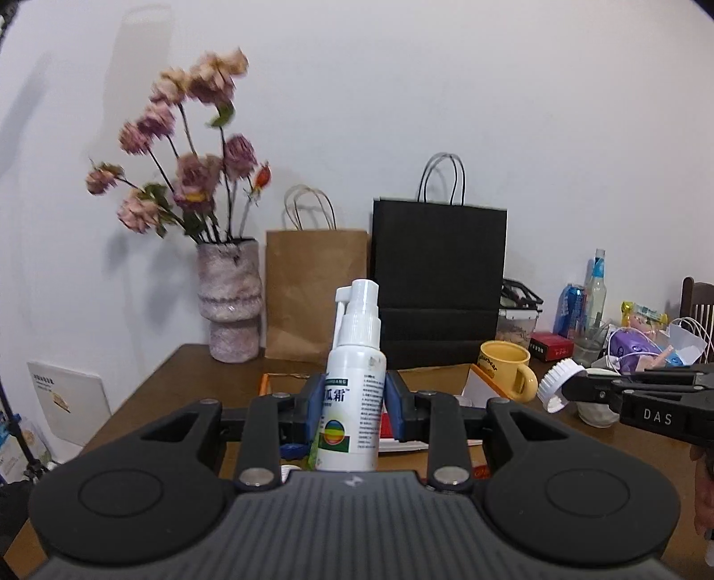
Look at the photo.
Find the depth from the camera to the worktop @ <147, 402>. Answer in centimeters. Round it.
Depth: 46cm.
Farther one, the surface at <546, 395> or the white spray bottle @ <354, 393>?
The surface at <546, 395> is more distant.
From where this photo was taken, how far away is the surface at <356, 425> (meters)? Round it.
Maybe 0.13m.
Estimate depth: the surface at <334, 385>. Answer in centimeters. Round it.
Looks like 13cm.
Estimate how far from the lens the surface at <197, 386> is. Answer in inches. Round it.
The camera is 21in from the surface at <197, 386>.
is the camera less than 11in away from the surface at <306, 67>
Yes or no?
no
